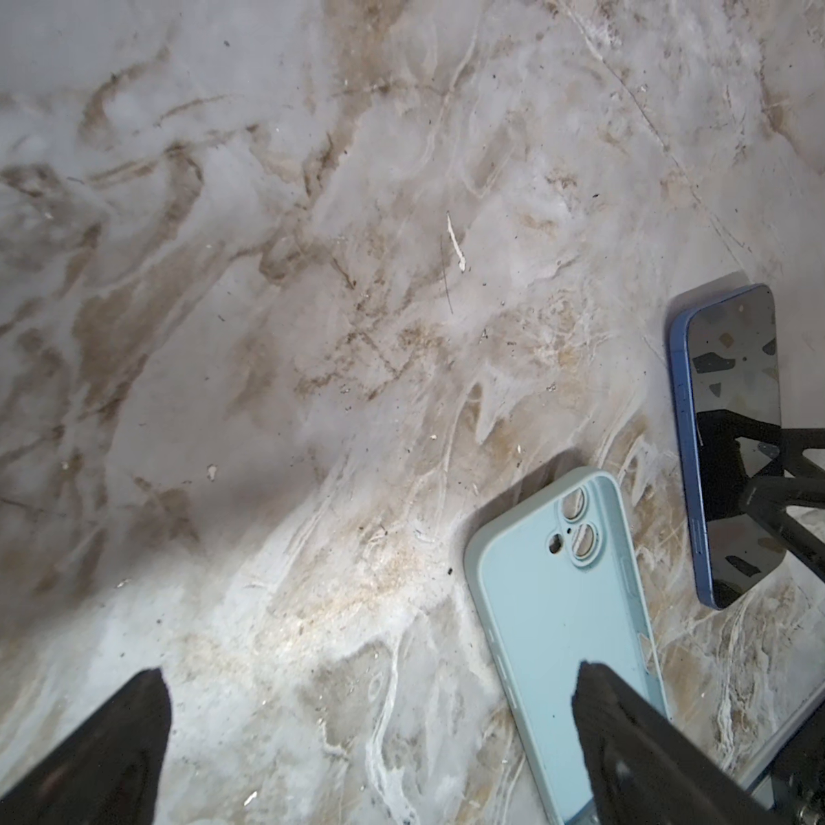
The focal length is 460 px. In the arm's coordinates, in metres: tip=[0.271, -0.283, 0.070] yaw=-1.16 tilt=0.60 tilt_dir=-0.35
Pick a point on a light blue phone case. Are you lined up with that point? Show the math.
Light blue phone case: at (559, 606)
Going straight down, the gripper lands at: (288, 593)
Error right in the picture: about 0.116 m
Error up in the picture: about -0.022 m
Picture right, in the arm's axes = (cos(yaw), sin(yaw)) = (cos(-1.16), sin(-1.16)) = (0.399, -0.917)
Picture up, in the arm's axes = (-sin(yaw), cos(yaw)) = (0.917, 0.399)
Move = error right * picture right + error up * picture up = 0.116 * (0.399, -0.917) + (-0.022) * (0.917, 0.399) = (0.026, -0.115) m
Target = tip + move = (0.271, -0.283) + (0.026, -0.115) = (0.297, -0.398) m
Length of the move = sqrt(0.026^2 + (-0.115)^2) = 0.118 m
Lined up (within 0.02 m)? 0.118 >= 0.02, so no
